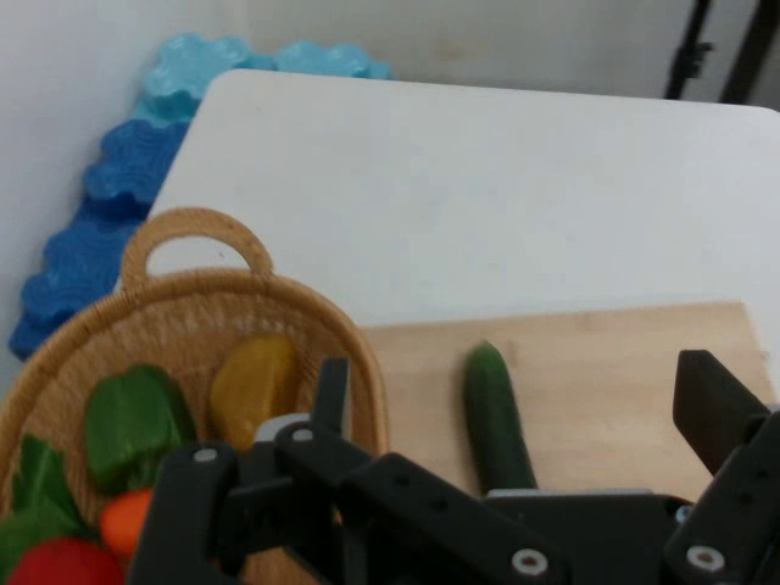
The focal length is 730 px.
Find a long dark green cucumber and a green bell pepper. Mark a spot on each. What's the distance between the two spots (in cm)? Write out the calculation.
Long dark green cucumber: at (497, 417), depth ≈ 51.4 cm
Green bell pepper: at (131, 422), depth ≈ 49.0 cm
Difference in the image plane ≈ 24.6 cm
Depth difference = 51.4 - 49.0 = 2.4 cm
Total distance = sqrt(difference in the image plane^2 + depth difference^2) = sqrt(24.6^2 + 2.4^2) = 24.7 cm
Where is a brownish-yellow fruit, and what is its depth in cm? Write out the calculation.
Location: (252, 391)
Opposite edges: (210, 423), (300, 350)
Size in pixels = sqrt((300 - 210)^2 + (423 - 350)^2) = 116 px
True size ≈ 8.2 cm
Depth = focal length * true size / size in pixels = 730 * 8.2 / 116 = 51.6 cm
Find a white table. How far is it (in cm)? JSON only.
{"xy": [488, 196], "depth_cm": 68.2}
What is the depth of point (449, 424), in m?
0.550
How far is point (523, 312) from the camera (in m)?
0.610
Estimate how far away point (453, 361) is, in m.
0.579
